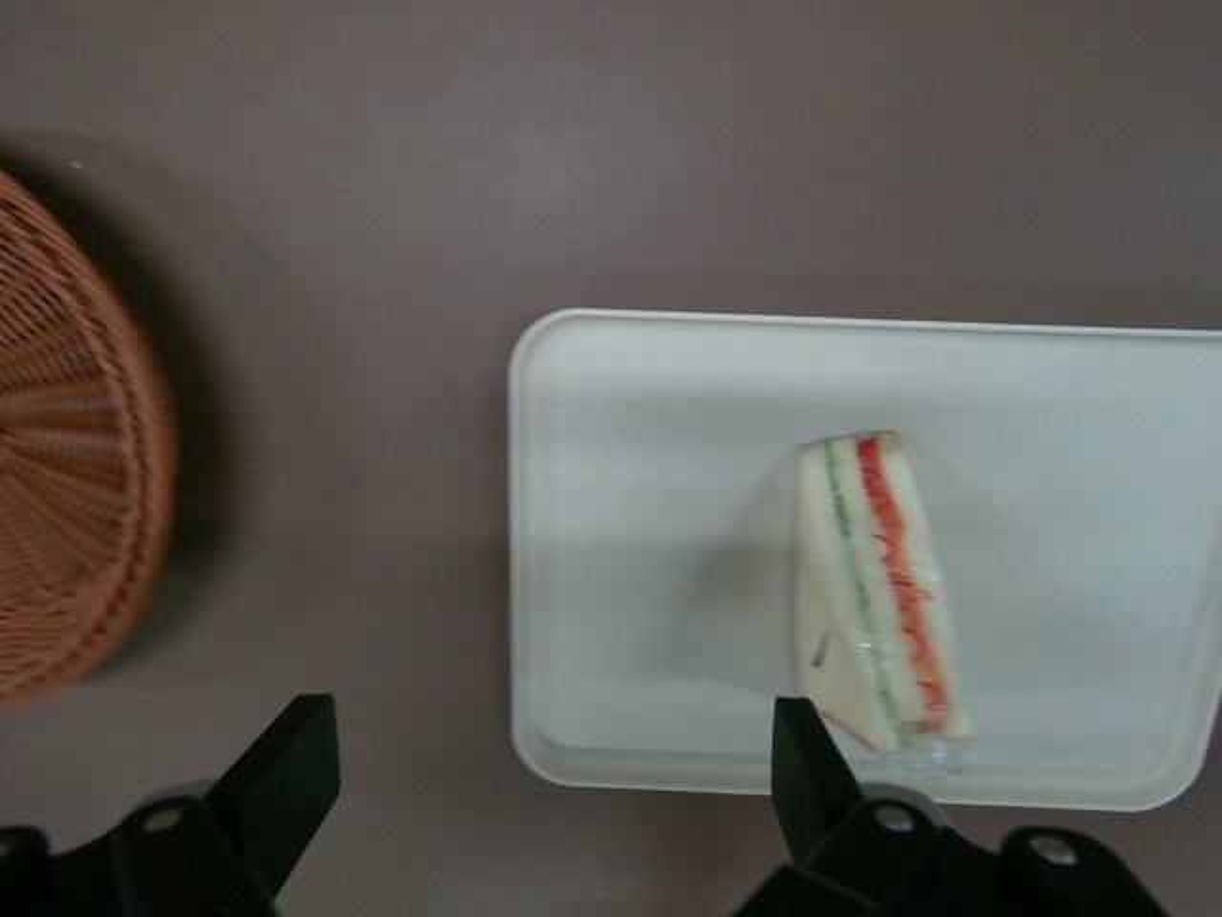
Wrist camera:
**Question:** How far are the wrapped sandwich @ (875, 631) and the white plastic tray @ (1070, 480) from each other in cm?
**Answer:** 14.6

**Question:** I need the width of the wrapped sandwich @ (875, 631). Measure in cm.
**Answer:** 7.3

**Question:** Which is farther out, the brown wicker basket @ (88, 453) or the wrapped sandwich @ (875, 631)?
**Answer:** brown wicker basket

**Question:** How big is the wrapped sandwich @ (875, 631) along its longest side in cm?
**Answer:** 14.7

